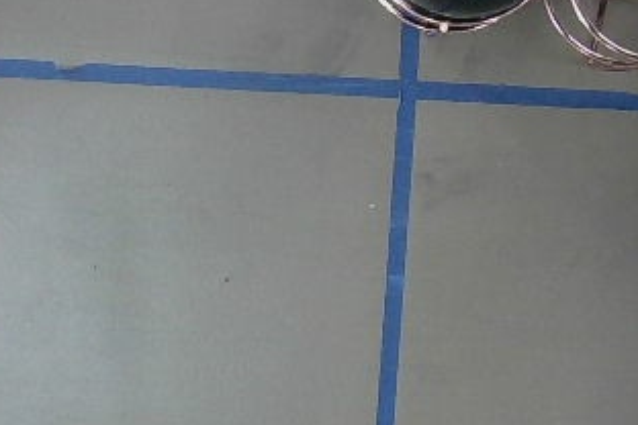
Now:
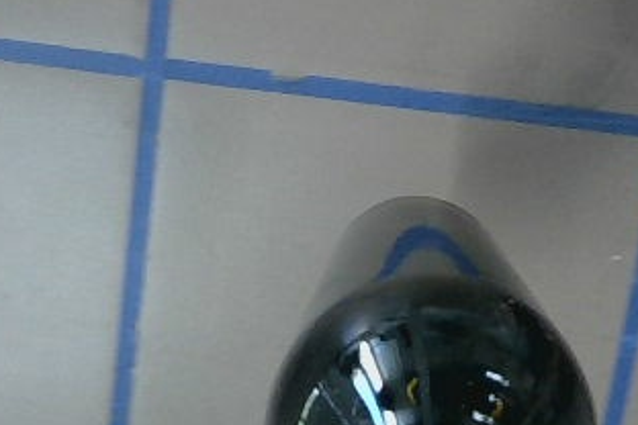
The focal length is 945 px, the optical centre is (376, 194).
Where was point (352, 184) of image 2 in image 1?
[133, 156]
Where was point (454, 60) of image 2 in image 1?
[211, 40]
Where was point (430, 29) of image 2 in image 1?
[187, 15]
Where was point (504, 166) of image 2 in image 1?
[264, 131]
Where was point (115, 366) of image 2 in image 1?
out of view
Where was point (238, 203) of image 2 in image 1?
[35, 179]
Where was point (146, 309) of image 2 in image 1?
out of view
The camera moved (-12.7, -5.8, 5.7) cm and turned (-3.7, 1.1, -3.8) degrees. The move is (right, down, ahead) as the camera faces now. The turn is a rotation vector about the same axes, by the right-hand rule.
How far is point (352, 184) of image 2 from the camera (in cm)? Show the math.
In image 1: (133, 156)
Lens distortion: small
Corrected for the turn = (133, 156) rotated by (3.7, -1.1, 3.8) degrees = (117, 77)
Parallax in x = 117 - 352 = -235 px
Pixels from centre = 117 - 376 = -259 px
Depth = (focal length * move right - pixels from centre * move ahead) / parallax = (945 * (-12.7) - (-259) * 5.7) / (-235) = (-12001.5 - (-1476.3)) / (-235) = -10525.2 / (-235) = 44.8 cm
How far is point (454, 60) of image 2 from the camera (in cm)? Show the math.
In image 1: (211, 40)
Lens distortion: small
Corrected for the turn = (211, 40) rotated by (3.7, -1.1, 3.8) degrees = (203, -35)
Parallax in x = 203 - 454 = -251 px
Pixels from centre = 203 - 376 = -173 px
Depth = (focal length * move right - pixels from centre * move ahead) / parallax = (945 * (-12.7) - (-173) * 5.7) / (-251) = (-12001.5 - (-986.1)) / (-251) = -11015.4 / (-251) = 43.9 cm
